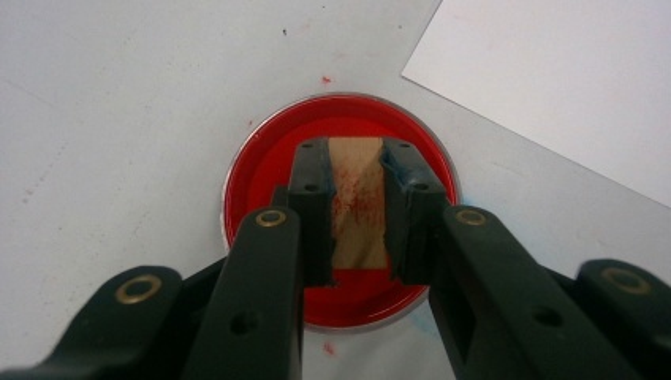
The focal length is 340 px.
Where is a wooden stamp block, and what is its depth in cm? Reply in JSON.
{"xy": [358, 201], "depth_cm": 10.3}
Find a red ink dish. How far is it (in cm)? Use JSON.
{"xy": [261, 167], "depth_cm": 11.8}
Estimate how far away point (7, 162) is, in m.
0.139
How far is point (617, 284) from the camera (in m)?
0.061
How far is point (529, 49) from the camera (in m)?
0.130
